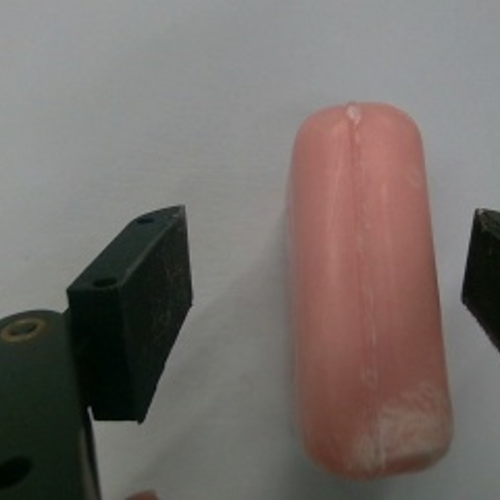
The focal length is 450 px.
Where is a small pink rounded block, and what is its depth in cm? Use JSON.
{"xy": [369, 363], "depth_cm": 8.5}
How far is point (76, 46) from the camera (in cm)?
15.9
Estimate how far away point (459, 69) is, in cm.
16.5
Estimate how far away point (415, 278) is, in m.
0.09
